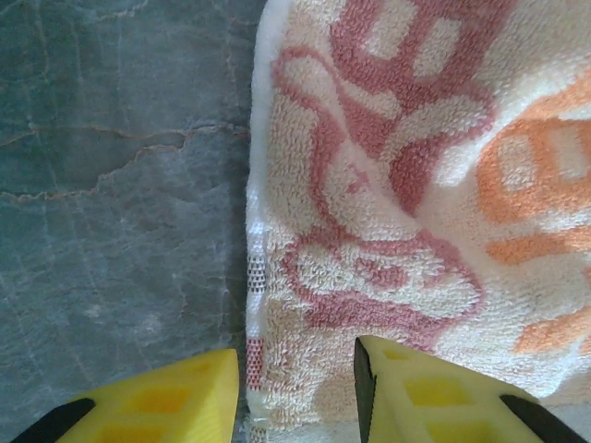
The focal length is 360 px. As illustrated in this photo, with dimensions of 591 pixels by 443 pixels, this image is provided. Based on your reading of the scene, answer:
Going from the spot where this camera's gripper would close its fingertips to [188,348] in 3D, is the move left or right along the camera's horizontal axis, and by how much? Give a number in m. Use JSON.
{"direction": "left", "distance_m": 0.031}

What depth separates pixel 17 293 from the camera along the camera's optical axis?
0.319 ft

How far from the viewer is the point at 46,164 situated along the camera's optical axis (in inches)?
3.65

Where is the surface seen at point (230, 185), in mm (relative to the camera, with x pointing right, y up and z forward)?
(-17, 10, 100)

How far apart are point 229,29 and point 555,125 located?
0.096m

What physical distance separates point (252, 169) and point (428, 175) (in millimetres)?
48

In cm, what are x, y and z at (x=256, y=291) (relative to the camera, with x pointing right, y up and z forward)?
(-1.0, -1.9, 10.3)

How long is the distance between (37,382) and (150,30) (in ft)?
0.333

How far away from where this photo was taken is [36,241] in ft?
0.314

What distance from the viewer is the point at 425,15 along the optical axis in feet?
0.319

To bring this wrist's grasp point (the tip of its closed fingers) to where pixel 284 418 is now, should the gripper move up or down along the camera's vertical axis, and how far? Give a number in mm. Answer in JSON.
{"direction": "down", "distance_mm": 28}

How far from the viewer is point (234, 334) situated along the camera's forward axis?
0.355 ft

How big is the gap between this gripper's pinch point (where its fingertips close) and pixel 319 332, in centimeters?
1.8

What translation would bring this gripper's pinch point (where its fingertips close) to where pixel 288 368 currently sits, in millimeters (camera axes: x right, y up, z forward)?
(-2, -10, 17)

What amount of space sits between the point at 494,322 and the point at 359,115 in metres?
0.073

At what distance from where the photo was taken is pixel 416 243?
100mm

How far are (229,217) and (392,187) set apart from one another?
4.6 cm

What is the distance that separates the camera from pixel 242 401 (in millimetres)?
112

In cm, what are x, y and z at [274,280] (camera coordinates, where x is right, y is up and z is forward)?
(-0.5, -1.6, 10.4)

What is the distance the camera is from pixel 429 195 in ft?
0.334

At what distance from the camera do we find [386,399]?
0.209ft

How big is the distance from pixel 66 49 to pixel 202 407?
0.291 feet
